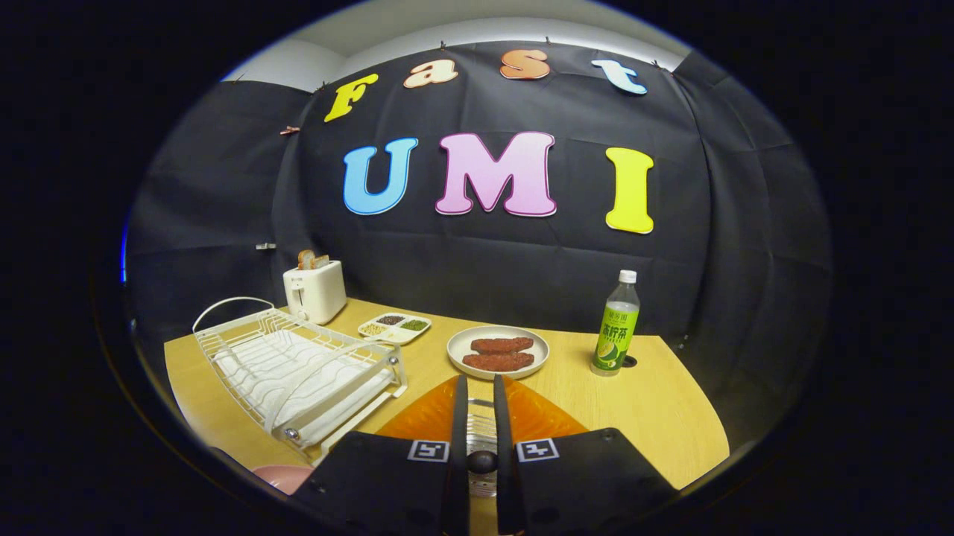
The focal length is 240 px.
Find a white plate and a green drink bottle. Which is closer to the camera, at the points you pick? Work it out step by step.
White plate: at (461, 348), depth ≈ 47.2 cm
Green drink bottle: at (616, 327), depth ≈ 34.5 cm
Depths: 34.5 < 47.2
Closer to the camera: green drink bottle
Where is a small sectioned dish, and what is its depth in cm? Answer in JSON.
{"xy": [393, 327], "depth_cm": 54.0}
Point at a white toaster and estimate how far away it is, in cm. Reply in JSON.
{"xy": [312, 290], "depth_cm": 50.0}
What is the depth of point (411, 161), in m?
0.669
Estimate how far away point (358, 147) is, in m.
0.698
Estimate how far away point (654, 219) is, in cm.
56.8
